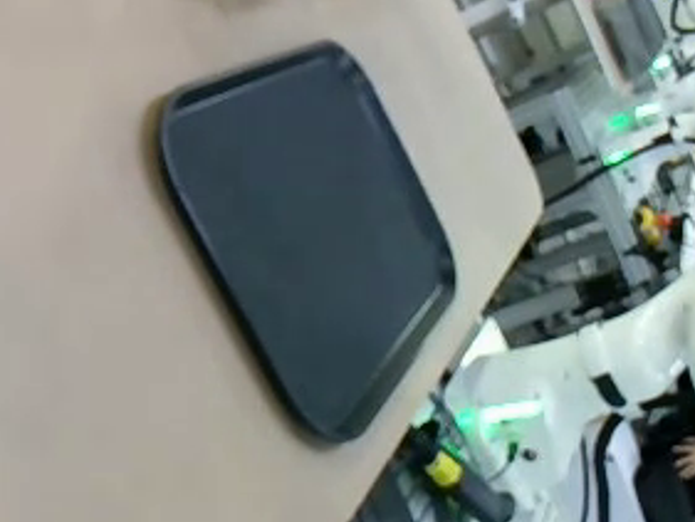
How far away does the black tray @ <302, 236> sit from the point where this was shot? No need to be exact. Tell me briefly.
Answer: 664 mm.
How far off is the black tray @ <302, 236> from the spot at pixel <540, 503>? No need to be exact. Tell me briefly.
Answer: I get 731 mm.
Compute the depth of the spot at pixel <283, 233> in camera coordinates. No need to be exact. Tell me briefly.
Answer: Maybe 644 mm.
